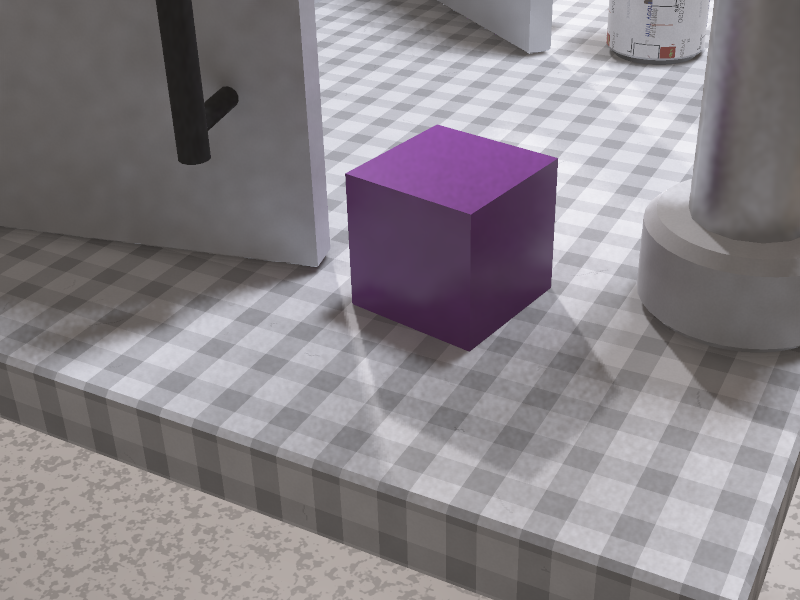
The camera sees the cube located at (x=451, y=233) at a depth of 350 mm.
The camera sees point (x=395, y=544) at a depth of 321 mm.
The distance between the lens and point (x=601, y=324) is 381 mm.
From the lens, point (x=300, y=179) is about 396 mm away.
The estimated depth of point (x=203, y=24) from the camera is 376 mm.
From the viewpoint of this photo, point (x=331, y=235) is 440 mm away.
